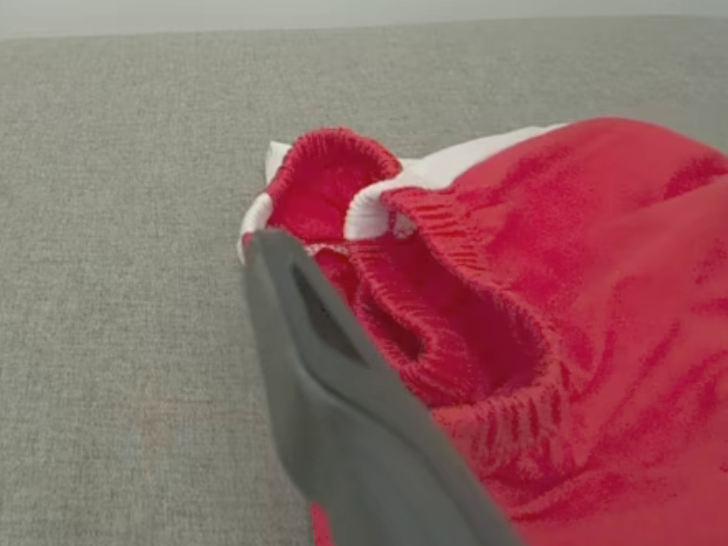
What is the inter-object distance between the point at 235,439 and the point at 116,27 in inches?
16.65

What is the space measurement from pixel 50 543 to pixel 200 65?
9.71 inches

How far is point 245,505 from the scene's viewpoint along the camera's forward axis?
213 mm

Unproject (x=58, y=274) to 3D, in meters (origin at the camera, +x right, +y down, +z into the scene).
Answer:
(-0.097, 0.002, 0.254)

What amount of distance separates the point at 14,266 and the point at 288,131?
12.8cm

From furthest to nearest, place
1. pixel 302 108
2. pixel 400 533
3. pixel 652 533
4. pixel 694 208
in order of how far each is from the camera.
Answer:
pixel 302 108 > pixel 694 208 > pixel 652 533 > pixel 400 533

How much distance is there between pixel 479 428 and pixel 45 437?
0.111 m

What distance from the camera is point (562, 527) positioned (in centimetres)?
19.5

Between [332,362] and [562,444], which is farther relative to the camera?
[562,444]

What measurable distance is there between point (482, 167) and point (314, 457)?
169mm

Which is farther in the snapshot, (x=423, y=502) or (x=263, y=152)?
(x=263, y=152)

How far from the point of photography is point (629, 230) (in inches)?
9.63

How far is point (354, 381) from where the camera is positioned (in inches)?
3.38

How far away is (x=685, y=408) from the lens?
8.63 inches

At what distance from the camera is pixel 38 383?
22.3cm

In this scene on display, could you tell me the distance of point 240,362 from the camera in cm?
24.2

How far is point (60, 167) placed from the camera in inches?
11.68

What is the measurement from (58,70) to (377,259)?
0.716ft

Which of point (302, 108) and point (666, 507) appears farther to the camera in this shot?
point (302, 108)

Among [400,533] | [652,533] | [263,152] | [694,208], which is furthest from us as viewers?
[263,152]

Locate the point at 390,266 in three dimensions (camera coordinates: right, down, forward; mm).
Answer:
(6, -2, 229)

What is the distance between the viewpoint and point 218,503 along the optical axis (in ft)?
0.695

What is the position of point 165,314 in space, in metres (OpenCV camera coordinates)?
(-0.060, 0.014, 0.249)
